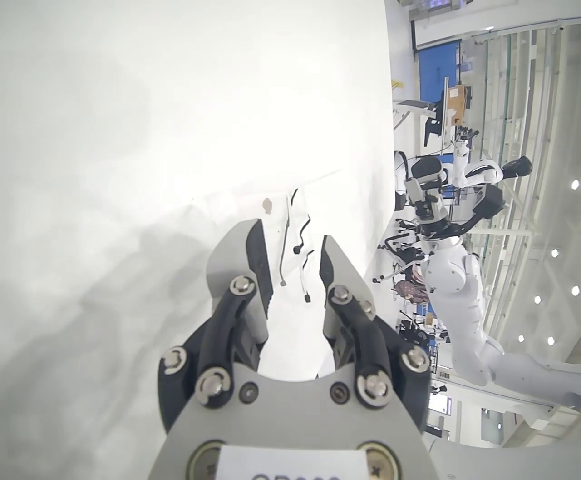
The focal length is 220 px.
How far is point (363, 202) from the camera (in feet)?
1.337

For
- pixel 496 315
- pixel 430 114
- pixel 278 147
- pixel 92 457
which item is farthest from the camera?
pixel 496 315

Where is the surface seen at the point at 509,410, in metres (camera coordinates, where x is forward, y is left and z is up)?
(4.595, -5.153, -4.137)

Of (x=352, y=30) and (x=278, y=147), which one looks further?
(x=352, y=30)

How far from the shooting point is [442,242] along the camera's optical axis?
1.431 feet

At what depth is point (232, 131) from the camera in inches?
5.78

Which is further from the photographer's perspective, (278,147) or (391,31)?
(391,31)

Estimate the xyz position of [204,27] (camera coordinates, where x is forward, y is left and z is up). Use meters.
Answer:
(0.121, 0.055, 0.127)

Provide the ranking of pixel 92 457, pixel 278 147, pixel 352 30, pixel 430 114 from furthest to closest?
pixel 430 114
pixel 352 30
pixel 278 147
pixel 92 457

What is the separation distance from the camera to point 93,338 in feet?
0.292

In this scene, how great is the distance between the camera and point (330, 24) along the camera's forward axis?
0.249 metres

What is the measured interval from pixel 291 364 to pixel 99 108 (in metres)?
0.254

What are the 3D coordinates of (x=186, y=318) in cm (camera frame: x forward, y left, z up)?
(12.7, 6.5, -4.7)

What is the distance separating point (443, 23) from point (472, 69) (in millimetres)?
1109

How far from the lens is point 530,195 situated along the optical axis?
4258 millimetres

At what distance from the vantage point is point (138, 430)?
0.342 ft

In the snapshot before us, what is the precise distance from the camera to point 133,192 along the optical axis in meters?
0.100

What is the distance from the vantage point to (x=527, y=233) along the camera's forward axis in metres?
4.331

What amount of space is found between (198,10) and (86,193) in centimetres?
12.3

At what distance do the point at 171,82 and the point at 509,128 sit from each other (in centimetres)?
651.3

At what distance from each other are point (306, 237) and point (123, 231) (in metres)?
0.170

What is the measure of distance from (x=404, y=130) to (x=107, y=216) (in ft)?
14.344

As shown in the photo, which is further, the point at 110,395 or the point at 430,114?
the point at 430,114
